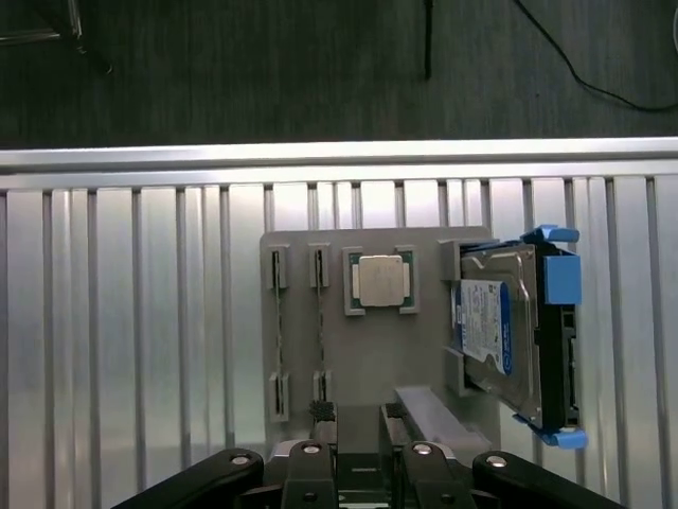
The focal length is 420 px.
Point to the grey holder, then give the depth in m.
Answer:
(366, 355), 0.368 m

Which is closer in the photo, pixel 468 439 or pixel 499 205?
pixel 468 439

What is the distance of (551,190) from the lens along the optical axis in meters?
0.39

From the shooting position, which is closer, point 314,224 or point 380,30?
point 314,224

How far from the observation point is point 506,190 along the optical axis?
0.39m

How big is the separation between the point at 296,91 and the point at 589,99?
0.91m

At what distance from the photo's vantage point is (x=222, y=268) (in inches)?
14.88

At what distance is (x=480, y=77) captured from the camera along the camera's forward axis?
4.189 ft

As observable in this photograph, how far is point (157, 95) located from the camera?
3.993 feet

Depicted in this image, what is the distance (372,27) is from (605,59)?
29.32 inches

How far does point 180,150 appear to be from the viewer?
379 mm

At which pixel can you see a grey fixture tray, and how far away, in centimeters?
(418, 355), 37.0 centimeters

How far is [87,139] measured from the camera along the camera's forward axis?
3.931ft

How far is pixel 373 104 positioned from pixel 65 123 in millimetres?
904

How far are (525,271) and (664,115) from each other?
4.851 feet

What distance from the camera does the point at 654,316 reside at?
39.0 cm

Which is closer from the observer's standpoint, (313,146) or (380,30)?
(313,146)

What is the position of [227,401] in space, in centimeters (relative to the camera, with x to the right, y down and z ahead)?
(-9.9, 12.7, 37.2)

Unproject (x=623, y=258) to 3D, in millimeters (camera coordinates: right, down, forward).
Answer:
(269, -1, 389)
